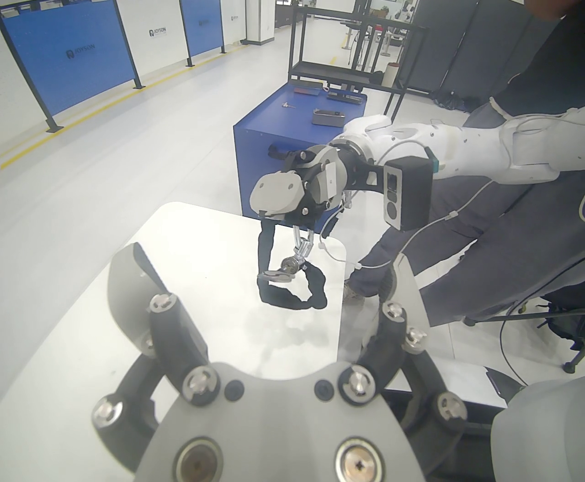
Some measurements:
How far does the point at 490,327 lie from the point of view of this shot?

114.6 cm.

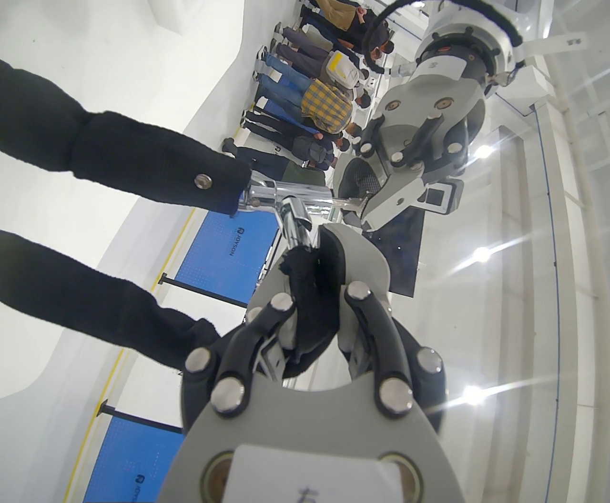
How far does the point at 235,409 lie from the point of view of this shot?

5.3 cm.

